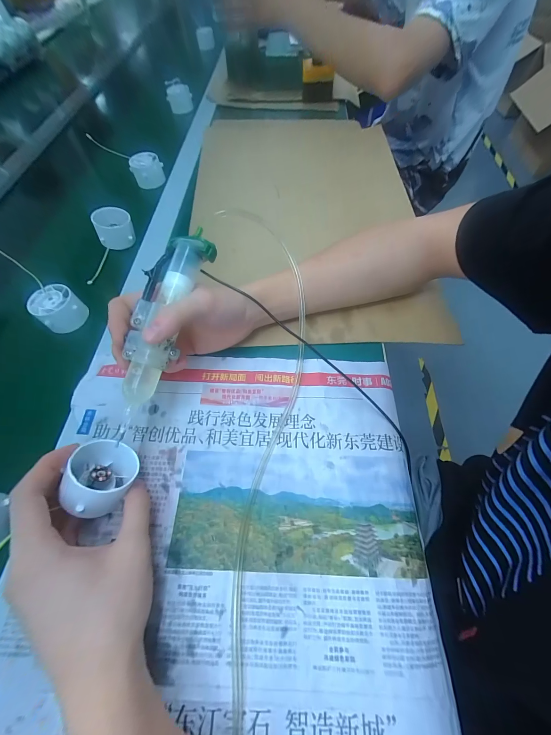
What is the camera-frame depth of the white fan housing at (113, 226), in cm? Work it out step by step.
Edge pixels: (94, 228), (133, 228)
Real span across the view: about 6.0 cm
Span in pixels = 133 - 94 = 39 px
Focal length: about 280 px
Distance = focal length * real span / span in pixels = 280 * 6.0 / 39 = 43.1 cm
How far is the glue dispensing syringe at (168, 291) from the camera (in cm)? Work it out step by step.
Edge pixels: (200, 230), (126, 403)
Real span across the view: about 16.9 cm
Span in pixels = sqrt((200 - 126)^2 + (403 - 230)^2) = 188 px
Distance = focal length * real span / span in pixels = 280 * 16.9 / 188 = 25.2 cm
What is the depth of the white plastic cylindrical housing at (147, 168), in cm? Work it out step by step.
Edge pixels: (138, 152), (158, 188)
Real span across the view: about 7.4 cm
Span in pixels = sqrt((158 - 138)^2 + (188 - 152)^2) = 41 px
Distance = focal length * real span / span in pixels = 280 * 7.4 / 41 = 50.5 cm
